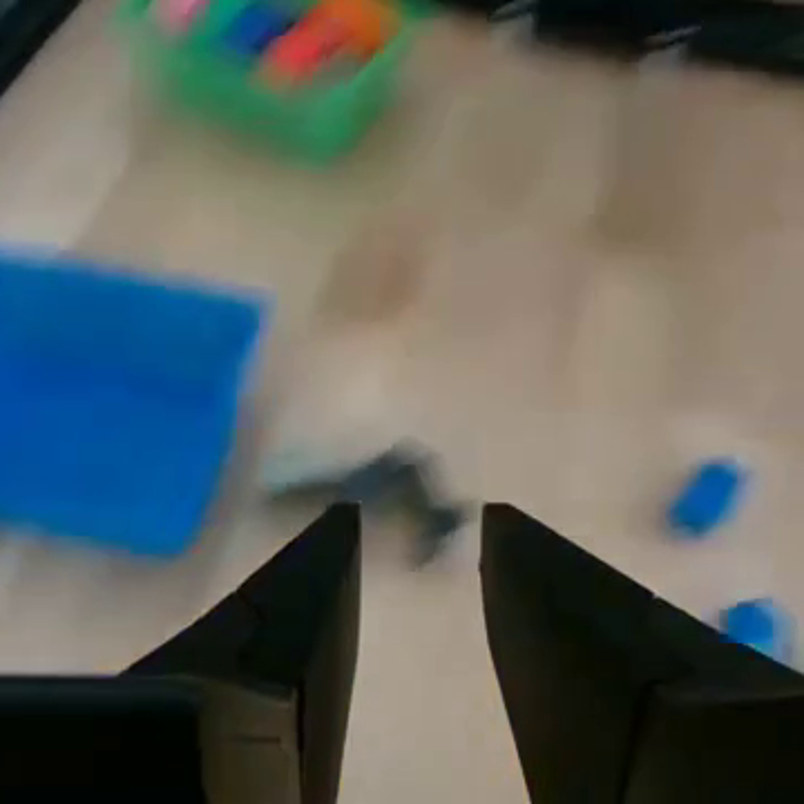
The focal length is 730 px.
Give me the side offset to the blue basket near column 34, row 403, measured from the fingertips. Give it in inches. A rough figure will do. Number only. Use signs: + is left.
6
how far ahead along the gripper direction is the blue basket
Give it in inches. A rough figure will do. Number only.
9
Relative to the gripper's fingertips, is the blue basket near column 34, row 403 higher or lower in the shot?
higher
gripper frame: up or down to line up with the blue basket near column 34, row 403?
down
